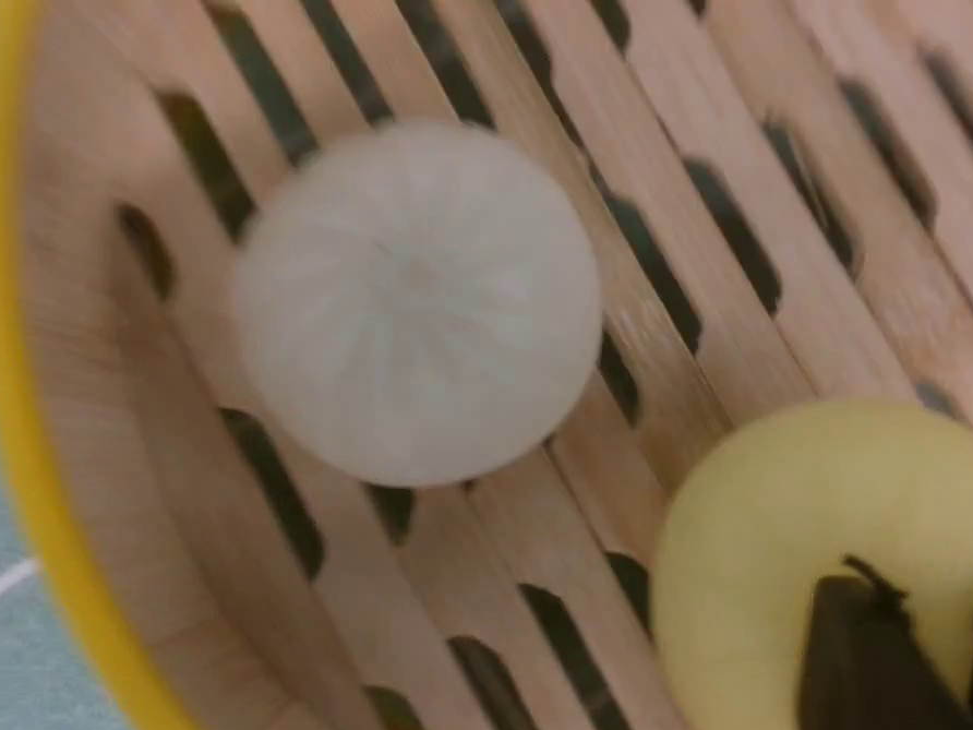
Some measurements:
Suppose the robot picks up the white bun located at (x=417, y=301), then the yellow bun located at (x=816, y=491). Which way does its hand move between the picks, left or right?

right

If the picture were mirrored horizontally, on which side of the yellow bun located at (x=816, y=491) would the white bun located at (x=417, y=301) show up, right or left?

right

